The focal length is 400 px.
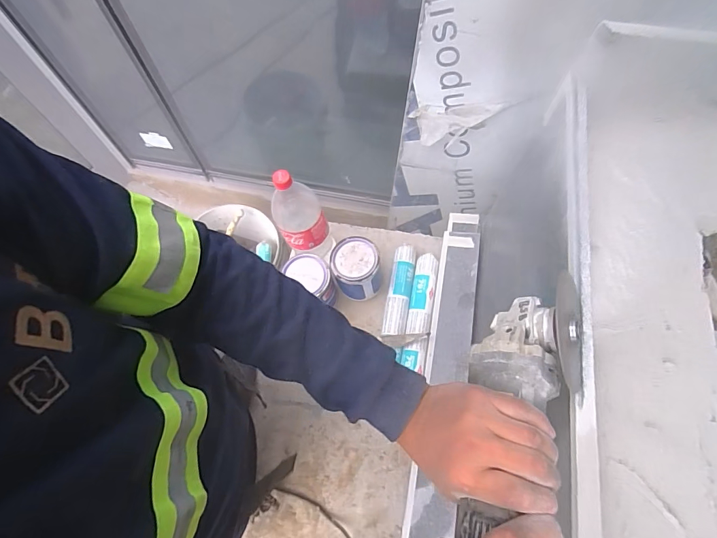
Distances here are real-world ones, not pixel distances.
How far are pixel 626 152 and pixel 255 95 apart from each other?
141.4 centimetres

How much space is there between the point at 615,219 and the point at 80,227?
0.54m

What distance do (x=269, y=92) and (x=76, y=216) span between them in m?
1.46

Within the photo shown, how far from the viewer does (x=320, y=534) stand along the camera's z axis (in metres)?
0.71

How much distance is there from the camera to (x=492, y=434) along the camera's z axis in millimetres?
296

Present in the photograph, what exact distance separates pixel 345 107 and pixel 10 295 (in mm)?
1335

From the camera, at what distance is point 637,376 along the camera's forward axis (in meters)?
0.41

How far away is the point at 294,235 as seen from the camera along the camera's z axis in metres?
0.76

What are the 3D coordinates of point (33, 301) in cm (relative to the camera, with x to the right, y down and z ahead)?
(-17.4, 1.7, 21.2)

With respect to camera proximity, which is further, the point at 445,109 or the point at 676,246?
the point at 445,109

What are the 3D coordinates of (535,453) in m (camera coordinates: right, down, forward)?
(0.128, 0.133, 0.286)

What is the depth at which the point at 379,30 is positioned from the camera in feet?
3.90

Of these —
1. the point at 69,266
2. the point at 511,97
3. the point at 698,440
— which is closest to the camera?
the point at 69,266

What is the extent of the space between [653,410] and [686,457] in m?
0.05

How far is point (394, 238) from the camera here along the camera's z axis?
36.97 inches

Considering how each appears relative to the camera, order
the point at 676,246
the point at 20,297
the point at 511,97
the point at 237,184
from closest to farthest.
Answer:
the point at 20,297 < the point at 676,246 < the point at 511,97 < the point at 237,184

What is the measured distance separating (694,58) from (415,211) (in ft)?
2.40

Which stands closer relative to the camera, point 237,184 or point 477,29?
point 477,29

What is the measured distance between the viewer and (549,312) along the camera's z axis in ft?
1.20

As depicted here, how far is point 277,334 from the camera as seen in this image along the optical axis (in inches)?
13.13

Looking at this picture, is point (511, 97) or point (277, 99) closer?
point (511, 97)

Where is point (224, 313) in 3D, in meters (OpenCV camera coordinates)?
(-0.111, 0.037, 0.328)

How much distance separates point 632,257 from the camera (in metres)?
0.46
